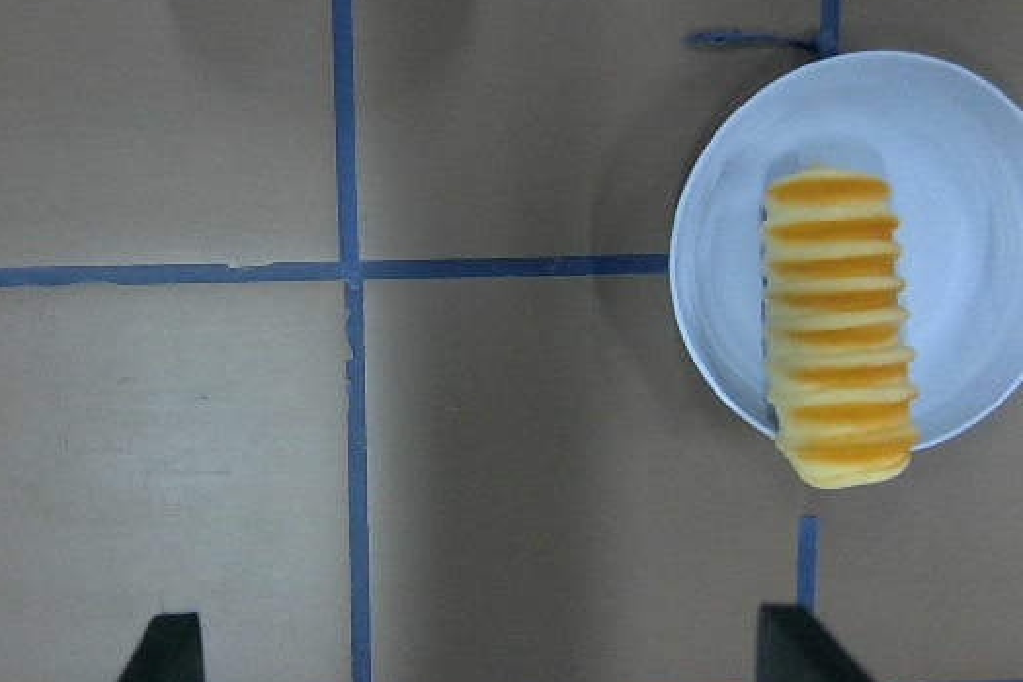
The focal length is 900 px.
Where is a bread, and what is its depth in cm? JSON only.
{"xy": [842, 391], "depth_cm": 41.5}
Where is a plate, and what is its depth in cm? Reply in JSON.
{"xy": [908, 118], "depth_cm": 45.5}
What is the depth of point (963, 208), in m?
0.465
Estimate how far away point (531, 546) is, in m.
0.486
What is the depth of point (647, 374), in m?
0.476
